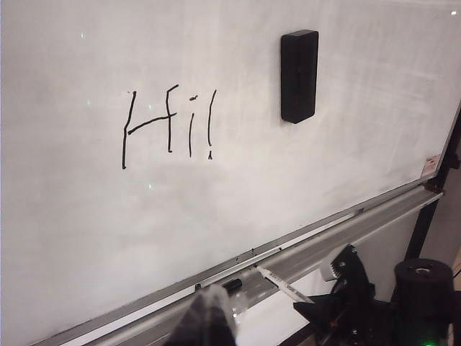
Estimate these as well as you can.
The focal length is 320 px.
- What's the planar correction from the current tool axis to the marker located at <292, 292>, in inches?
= right: 3.9 / down: 9.0
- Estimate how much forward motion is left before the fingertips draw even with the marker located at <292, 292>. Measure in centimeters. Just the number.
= 22.8
